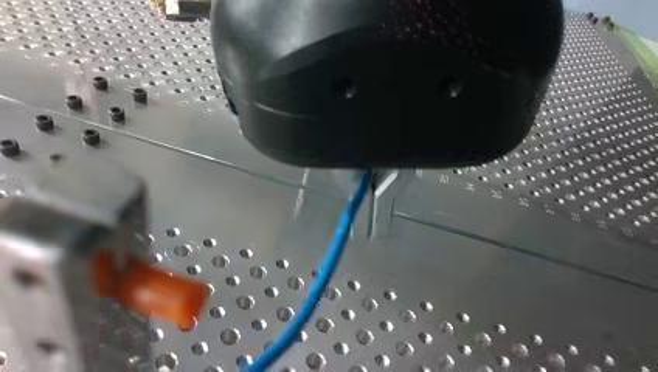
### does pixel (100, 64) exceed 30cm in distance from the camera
yes

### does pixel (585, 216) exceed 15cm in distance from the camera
yes

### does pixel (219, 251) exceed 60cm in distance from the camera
no

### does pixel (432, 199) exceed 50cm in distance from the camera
no

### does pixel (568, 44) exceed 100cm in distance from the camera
no

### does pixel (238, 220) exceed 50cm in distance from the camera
no

